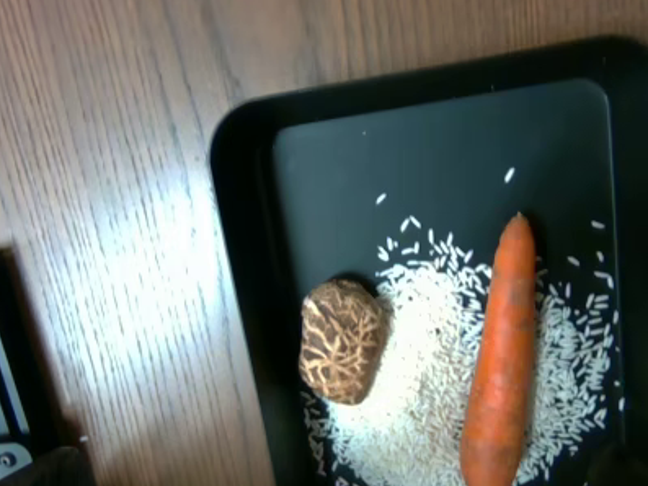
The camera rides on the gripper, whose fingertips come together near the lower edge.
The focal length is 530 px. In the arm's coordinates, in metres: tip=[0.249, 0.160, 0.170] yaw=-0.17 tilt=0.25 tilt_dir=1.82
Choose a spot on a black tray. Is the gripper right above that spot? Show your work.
Black tray: at (557, 113)
Where the gripper would land: (376, 276)
Offset right in the picture ≈ 0.080 m
Offset up in the picture ≈ 0.078 m
Picture right, in the arm's axes = (cos(yaw), sin(yaw)) = (cos(-0.17), sin(-0.17)) = (0.986, -0.169)
Picture up, in the arm's axes = (-sin(yaw), cos(yaw)) = (0.169, 0.986)
Move = offset right × picture right + offset up × picture up = 0.080 × (0.986, -0.169) + 0.078 × (0.169, 0.986) = (0.092, 0.063) m
Goal = tip + move = (0.249, 0.160) + (0.092, 0.063) = (0.341, 0.223) m
Distance to move = √(0.092² + 0.063²) = 0.112 m
Lined up (within 0.02 m)? 0.112 ≥ 0.02, so no
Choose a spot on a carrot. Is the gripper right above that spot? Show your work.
Carrot: at (495, 415)
Where the gripper would land: (376, 276)
Offset right in the picture ≈ 0.058 m
Offset up in the picture ≈ -0.060 m
Picture right, in the arm's axes = (cos(yaw), sin(yaw)) = (cos(-0.17), sin(-0.17)) = (0.986, -0.169)
Picture up, in the arm's axes = (-sin(yaw), cos(yaw)) = (0.169, 0.986)
Move = offset right × picture right + offset up × picture up = 0.058 × (0.986, -0.169) + (-0.060) × (0.169, 0.986) = (0.047, -0.069) m
Goal = tip + move = (0.249, 0.160) + (0.047, -0.069) = (0.296, 0.091) m
Distance to move = √(0.047² + (-0.069)²) = 0.083 m
Lined up (within 0.02 m)? 0.083 ≥ 0.02, so no
